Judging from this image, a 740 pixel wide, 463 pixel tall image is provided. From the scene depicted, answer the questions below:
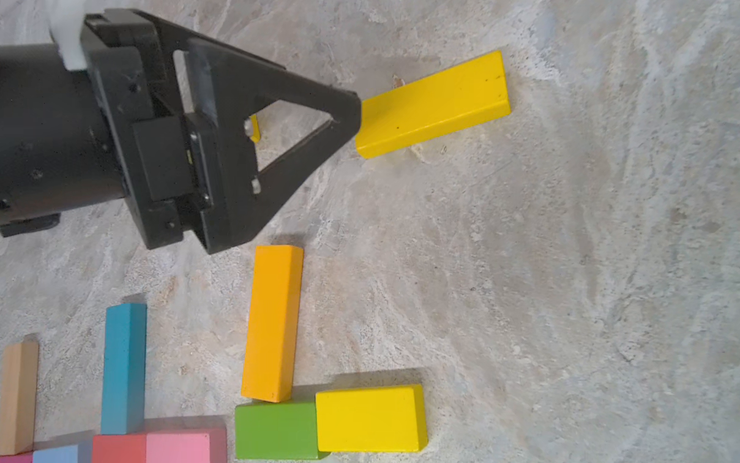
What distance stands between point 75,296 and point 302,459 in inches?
10.93

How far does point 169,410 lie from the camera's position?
301 millimetres

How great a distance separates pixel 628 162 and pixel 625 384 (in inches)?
3.86

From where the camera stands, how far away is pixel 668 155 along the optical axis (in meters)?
0.19

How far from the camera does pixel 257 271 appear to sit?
27.0cm

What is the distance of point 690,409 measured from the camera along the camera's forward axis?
0.17m

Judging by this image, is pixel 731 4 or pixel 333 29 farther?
pixel 333 29

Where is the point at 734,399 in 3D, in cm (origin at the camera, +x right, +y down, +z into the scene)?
(15.1, 6.5, 16.5)

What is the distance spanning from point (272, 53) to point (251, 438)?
0.832ft

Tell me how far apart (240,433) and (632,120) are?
0.893 feet

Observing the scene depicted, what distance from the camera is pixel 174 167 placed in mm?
156

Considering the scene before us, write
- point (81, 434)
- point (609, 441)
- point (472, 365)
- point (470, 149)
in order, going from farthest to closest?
point (81, 434)
point (470, 149)
point (472, 365)
point (609, 441)

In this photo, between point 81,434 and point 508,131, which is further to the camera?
point 81,434

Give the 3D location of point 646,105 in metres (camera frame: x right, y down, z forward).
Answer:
(0.135, -0.057, 0.201)

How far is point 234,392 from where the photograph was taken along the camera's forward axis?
27.8 centimetres

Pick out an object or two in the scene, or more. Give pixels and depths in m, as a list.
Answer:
- orange block [272,321]: 0.258 m
- yellow block [371,419]: 0.216 m

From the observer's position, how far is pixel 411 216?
0.802ft

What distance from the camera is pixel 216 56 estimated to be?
151 millimetres
